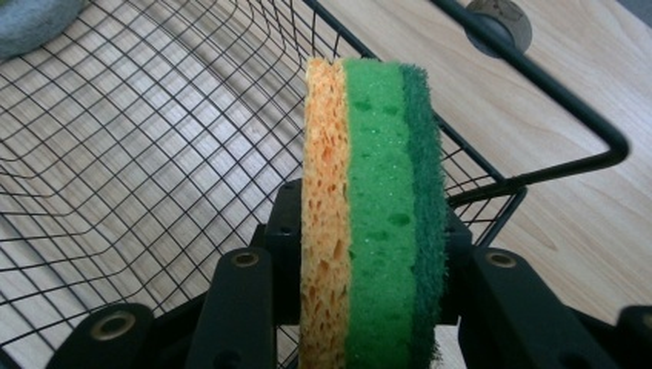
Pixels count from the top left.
the sponge @ x=372, y=208 distance from lens - 6.2 centimeters
distance between the surface at x=623, y=279 and the surface at x=151, y=91 - 29.4 centimeters
